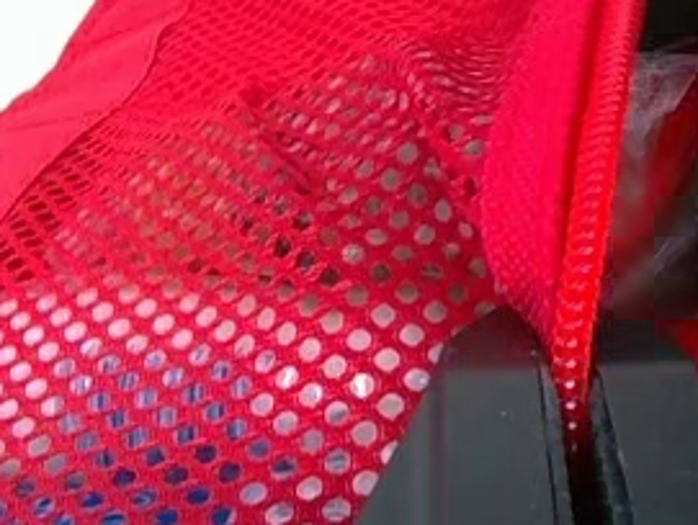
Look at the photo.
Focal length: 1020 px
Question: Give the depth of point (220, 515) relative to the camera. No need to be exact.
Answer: 10 cm

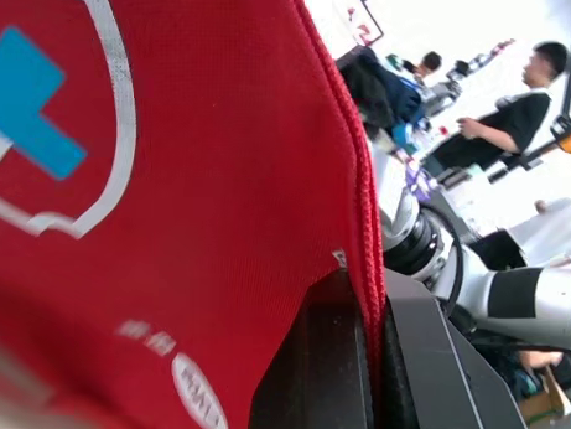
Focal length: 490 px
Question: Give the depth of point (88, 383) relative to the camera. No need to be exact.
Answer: 21 cm

